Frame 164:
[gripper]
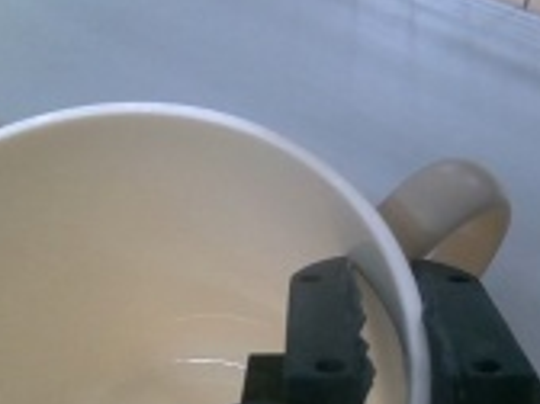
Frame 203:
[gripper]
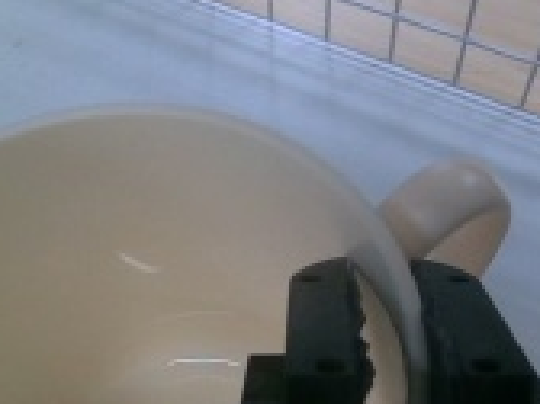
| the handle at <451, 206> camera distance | 141 mm |
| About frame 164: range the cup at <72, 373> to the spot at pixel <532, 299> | 127 mm |
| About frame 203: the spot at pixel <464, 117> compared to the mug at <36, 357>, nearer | the mug at <36, 357> |
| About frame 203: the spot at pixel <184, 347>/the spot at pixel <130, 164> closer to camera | the spot at pixel <130, 164> |
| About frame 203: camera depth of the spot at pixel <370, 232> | 109 mm |
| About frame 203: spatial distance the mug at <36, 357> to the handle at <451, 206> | 105 mm |
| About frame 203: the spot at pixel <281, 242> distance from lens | 156 mm |
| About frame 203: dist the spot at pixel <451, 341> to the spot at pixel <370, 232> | 30 mm |
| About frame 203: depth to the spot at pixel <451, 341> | 83 mm |
